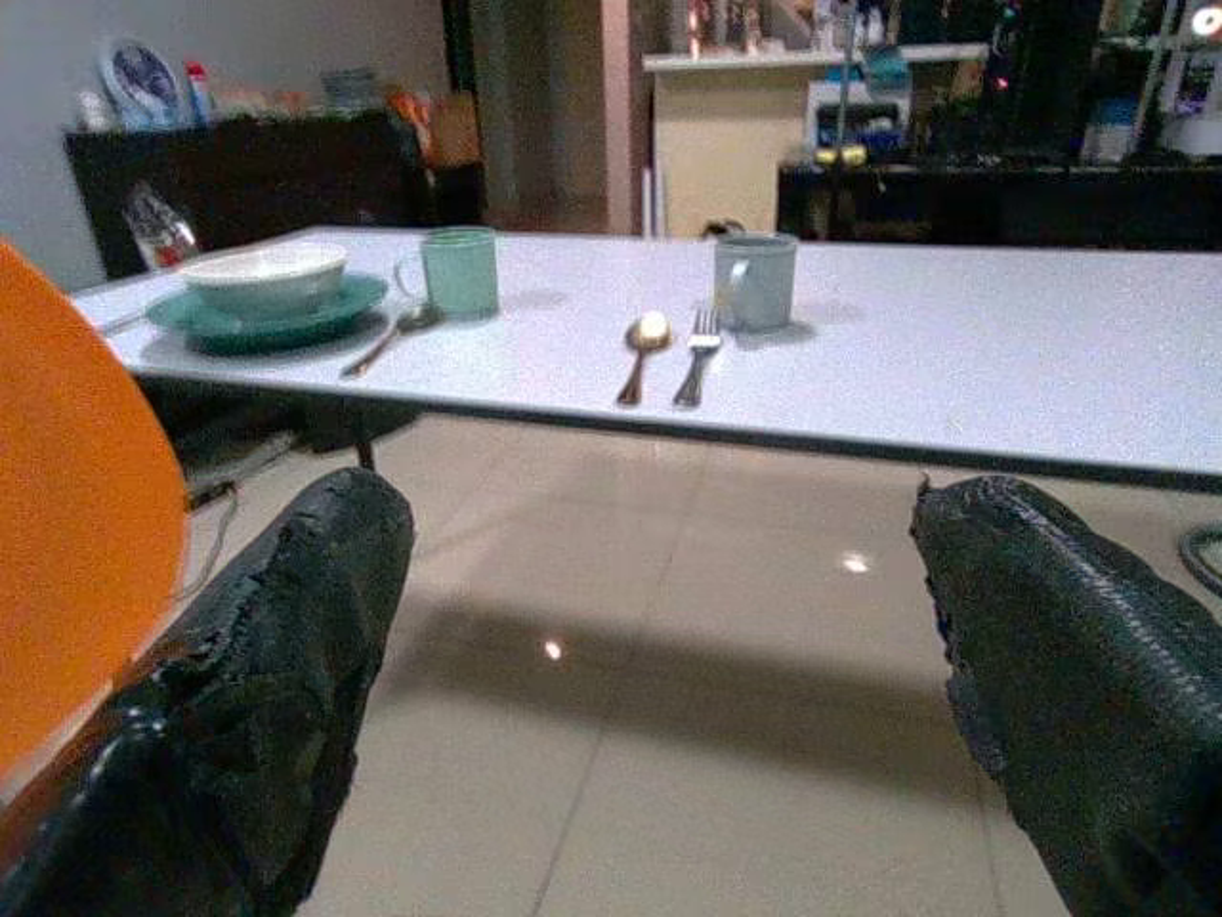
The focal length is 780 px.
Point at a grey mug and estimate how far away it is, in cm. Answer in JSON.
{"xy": [758, 281], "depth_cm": 70.2}
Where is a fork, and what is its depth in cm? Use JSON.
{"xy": [697, 352], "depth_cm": 67.1}
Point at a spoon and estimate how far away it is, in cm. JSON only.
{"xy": [648, 344], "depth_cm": 68.2}
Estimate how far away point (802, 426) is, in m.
0.54
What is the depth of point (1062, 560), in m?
0.07
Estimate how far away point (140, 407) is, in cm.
29.2
